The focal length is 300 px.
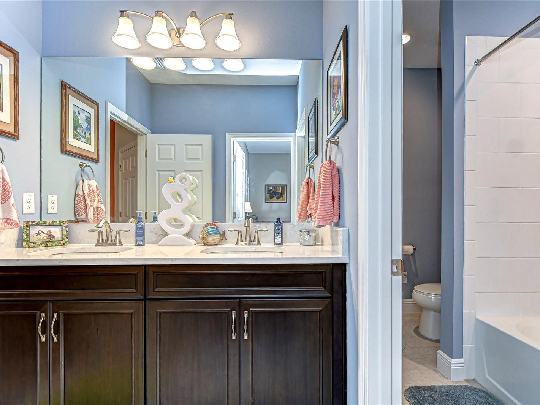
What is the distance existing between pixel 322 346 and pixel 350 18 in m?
1.48

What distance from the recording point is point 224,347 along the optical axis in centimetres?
134

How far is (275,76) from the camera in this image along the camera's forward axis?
6.55 ft

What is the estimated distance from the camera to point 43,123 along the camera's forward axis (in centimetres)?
190

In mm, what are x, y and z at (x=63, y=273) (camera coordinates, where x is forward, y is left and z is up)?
(1363, 913, -316)

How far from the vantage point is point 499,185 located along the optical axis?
1668 millimetres

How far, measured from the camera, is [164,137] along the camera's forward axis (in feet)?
6.54

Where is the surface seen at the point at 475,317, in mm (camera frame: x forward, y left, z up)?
(1662, -1188, -662)

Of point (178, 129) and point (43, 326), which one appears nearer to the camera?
point (43, 326)

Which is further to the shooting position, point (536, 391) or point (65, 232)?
point (65, 232)

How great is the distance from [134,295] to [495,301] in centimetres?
194

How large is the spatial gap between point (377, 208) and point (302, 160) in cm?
98

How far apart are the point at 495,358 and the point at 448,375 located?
288 mm

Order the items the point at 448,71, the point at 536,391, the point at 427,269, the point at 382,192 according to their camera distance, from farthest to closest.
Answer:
the point at 427,269
the point at 448,71
the point at 536,391
the point at 382,192

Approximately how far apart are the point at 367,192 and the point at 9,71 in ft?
6.70

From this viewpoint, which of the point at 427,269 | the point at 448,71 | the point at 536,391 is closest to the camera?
the point at 536,391

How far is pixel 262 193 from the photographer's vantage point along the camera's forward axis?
6.58 feet

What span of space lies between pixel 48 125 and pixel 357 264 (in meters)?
2.01

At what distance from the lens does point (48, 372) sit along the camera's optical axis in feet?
4.43

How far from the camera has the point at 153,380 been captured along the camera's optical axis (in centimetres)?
135

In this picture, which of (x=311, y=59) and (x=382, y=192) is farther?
(x=311, y=59)

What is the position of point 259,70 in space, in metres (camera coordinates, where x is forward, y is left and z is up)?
(1.99, 0.07, 0.88)

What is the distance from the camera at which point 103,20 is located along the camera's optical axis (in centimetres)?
197
